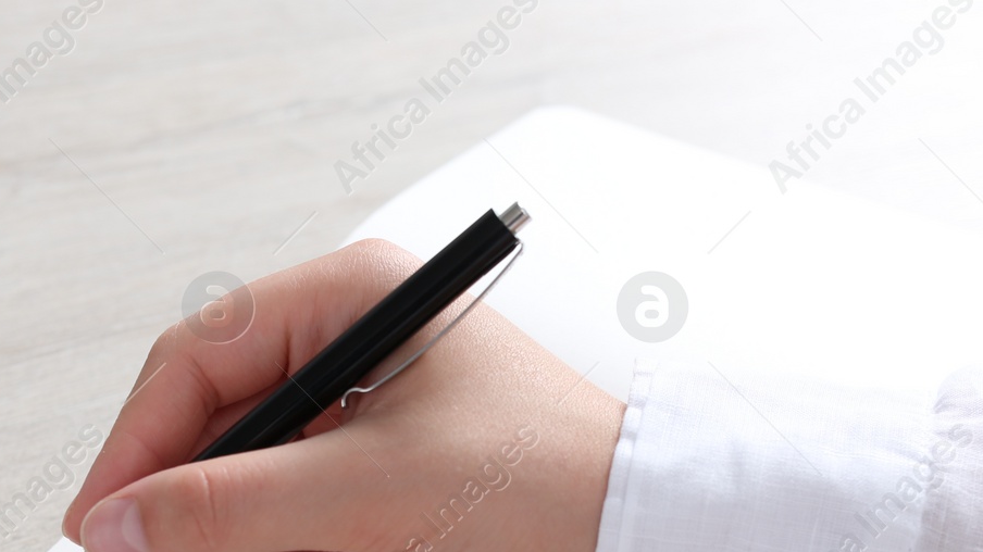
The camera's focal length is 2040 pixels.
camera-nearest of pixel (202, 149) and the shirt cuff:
the shirt cuff
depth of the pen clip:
408 millimeters
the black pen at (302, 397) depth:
394 millimeters
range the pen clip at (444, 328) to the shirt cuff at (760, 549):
77 millimeters
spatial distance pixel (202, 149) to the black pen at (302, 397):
193 millimeters
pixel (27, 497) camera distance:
447 millimeters
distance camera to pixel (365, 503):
390 millimeters
